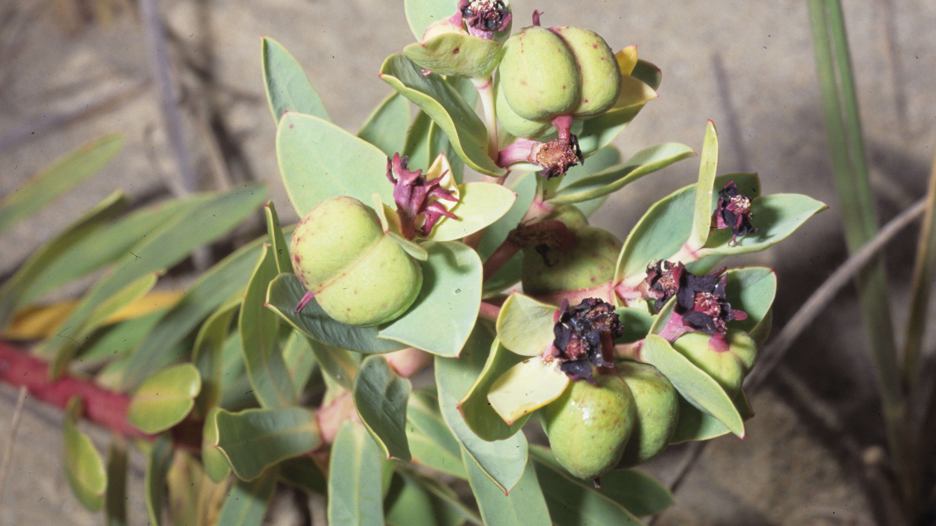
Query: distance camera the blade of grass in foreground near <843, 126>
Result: 4 inches
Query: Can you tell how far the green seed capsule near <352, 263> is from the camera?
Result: 2 inches
